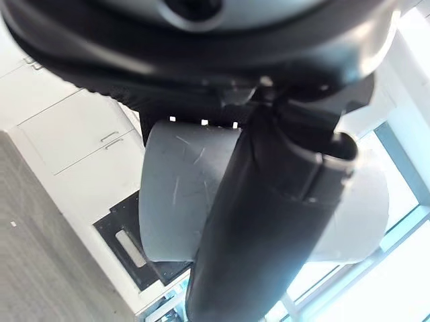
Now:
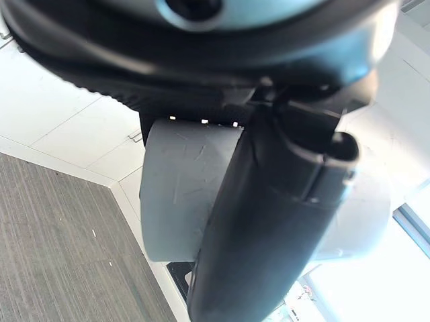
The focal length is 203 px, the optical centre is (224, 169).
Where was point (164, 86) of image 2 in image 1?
on the gripper
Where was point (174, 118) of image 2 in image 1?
moved
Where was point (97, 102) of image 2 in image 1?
hidden
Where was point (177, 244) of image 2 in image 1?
moved
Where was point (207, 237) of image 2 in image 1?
on the gripper
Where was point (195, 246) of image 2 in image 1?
moved
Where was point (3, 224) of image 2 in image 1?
out of view
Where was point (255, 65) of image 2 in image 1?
on the gripper
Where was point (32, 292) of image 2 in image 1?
out of view
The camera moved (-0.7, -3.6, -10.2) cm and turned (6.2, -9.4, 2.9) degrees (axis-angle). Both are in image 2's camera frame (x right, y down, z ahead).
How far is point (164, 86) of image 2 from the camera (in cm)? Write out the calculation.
In image 1: it moves with the camera, so can't triangulate
Depth by eye ≈ 4.8 cm
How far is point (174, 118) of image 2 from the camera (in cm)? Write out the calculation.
In image 1: it moved, so can't triangulate
Depth by eye ≈ 9.1 cm
